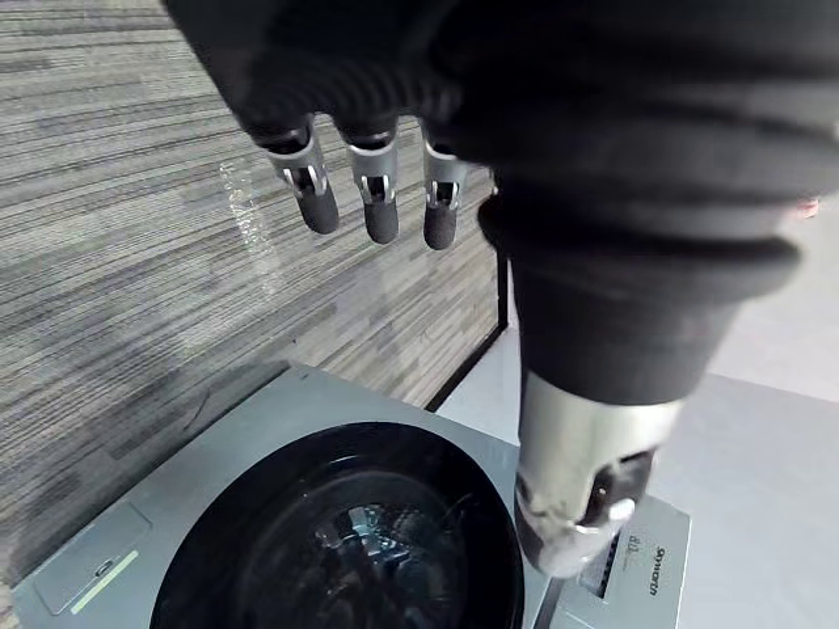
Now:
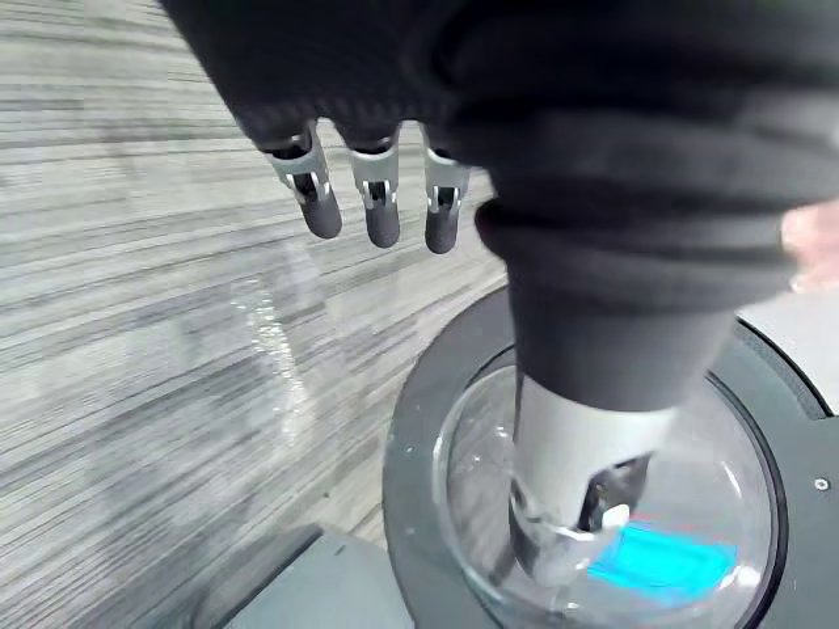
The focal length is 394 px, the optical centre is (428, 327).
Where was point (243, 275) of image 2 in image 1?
[229, 157]
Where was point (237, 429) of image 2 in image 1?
[229, 281]
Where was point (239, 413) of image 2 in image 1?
[229, 270]
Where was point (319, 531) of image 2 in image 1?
[288, 365]
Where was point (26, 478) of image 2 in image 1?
[88, 296]
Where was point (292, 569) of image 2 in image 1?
[270, 385]
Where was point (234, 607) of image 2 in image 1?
[230, 403]
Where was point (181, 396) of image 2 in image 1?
[188, 251]
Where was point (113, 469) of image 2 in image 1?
[145, 297]
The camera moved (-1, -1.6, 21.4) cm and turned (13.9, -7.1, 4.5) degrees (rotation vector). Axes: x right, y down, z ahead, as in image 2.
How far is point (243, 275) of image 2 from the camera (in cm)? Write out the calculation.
In image 1: (229, 157)
Lens distortion: small
Without the rotation = (229, 157) rotated by (-13.9, 7.1, -4.5) degrees = (290, 279)
Disparity in x = 290 - 243 = 47 px
Pixels from centre = 290 - 428 = -138 px
Depth = (focal length · move right - pixels from centre · move ahead) / disparity = (394 · (-1) - (-138) · 21.4) / 47 = (-394 - (-2953.2)) / 47 = 2559.2 / 47 = 54.5 cm
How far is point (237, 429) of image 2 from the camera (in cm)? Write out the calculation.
In image 1: (229, 281)
Lens distortion: small
Without the rotation = (229, 281) rotated by (-13.9, 7.1, -4.5) degrees = (287, 390)
Disparity in x = 287 - 237 = 50 px
Pixels from centre = 287 - 428 = -141 px
Depth = (focal length · move right - pixels from centre · move ahead) / disparity = (394 · (-1) - (-141) · 21.4) / 50 = (-394 - (-3017.4)) / 50 = 2623.4 / 50 = 52.5 cm
